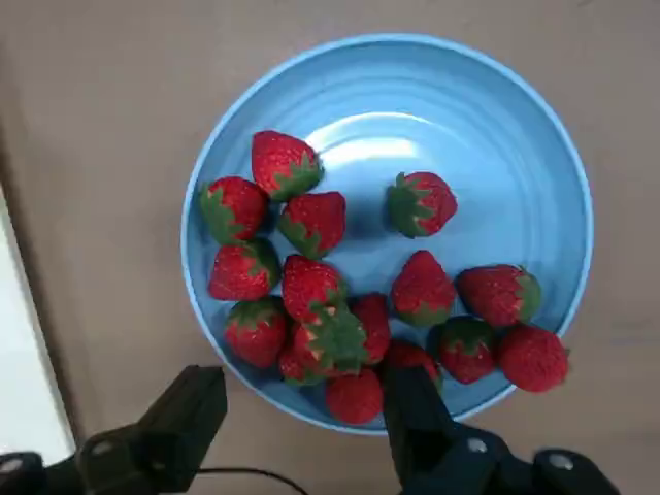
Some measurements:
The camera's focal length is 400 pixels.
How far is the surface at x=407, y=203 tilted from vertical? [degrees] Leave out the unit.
39

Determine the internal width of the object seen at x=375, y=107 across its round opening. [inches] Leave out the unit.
7

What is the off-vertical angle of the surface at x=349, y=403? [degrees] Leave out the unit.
74

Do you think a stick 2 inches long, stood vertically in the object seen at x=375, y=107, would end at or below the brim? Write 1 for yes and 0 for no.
0

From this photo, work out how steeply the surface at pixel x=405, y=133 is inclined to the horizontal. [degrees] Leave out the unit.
2

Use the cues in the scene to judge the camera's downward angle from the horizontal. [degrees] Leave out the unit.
77

